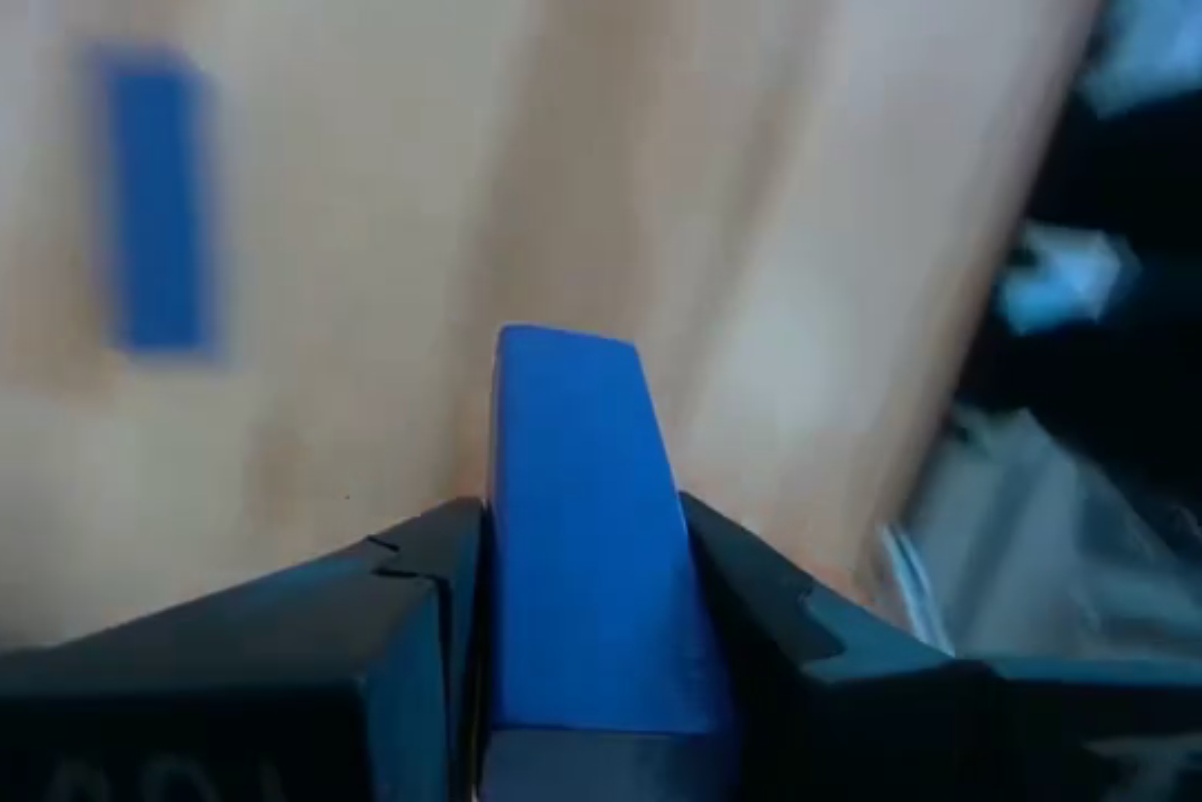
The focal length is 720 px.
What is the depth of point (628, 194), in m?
0.249
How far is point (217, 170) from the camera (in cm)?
19.9
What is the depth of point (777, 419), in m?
0.294
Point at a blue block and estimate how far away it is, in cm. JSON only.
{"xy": [163, 281], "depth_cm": 19.8}
